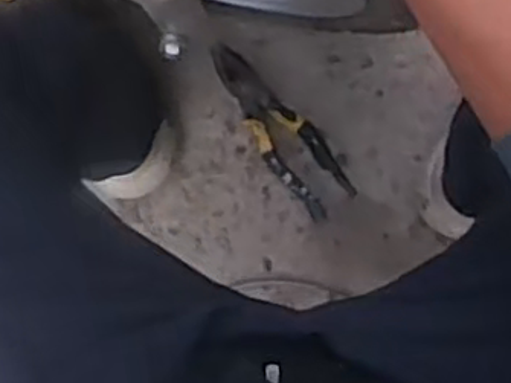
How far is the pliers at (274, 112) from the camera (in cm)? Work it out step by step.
Edge pixels: (222, 43), (350, 194)
Actual span across the view ≈ 19.4 cm
Span in the image = sqrt((350 - 222)^2 + (194 - 43)^2) = 198 px
Focal length ≈ 950 px
Distance from the camera = focal length * actual span / span in the image = 950 * 19.4 / 198 = 93.1 cm
